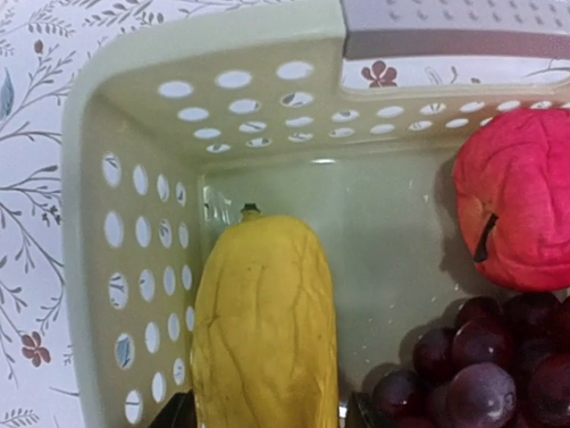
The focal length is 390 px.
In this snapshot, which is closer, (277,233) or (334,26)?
(334,26)

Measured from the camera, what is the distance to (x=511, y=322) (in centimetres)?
11.1

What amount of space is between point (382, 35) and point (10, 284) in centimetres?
19.5

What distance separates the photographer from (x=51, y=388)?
0.154 metres

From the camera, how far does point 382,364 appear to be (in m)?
0.143

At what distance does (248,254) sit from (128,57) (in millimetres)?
62

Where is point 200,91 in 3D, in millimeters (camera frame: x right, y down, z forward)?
(-20, -30, 90)

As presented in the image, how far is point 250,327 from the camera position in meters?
0.104

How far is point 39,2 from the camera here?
174 millimetres

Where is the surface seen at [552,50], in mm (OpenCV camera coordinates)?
(68, -41, 77)

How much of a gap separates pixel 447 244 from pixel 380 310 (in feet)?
0.123

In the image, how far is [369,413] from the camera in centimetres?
8.0

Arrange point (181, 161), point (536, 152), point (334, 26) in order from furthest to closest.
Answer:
point (181, 161) > point (536, 152) > point (334, 26)

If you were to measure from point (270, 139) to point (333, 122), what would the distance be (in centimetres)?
2.2

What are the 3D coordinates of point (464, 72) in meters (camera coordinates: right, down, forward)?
(0.049, -0.038, 0.093)

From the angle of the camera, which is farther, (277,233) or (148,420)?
(277,233)

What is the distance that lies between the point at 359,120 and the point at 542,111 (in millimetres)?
61

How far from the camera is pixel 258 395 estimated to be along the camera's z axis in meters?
0.099

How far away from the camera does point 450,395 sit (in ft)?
0.308

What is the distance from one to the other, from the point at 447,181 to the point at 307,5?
0.102 meters

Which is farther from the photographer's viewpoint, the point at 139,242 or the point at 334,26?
the point at 139,242

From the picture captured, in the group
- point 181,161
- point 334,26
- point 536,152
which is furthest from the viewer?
point 181,161

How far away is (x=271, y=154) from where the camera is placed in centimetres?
14.6
